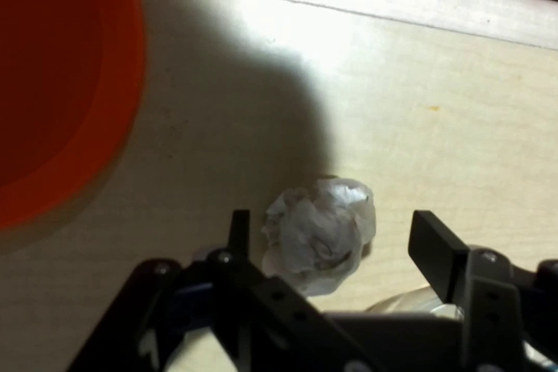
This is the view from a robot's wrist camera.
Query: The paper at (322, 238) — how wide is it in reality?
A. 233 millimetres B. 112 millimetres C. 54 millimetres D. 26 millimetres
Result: C
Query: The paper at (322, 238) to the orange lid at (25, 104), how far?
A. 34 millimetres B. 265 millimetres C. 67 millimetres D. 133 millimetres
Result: D
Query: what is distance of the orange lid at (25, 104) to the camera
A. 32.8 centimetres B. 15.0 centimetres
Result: B
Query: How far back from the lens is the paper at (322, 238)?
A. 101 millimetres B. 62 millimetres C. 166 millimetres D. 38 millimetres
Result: C
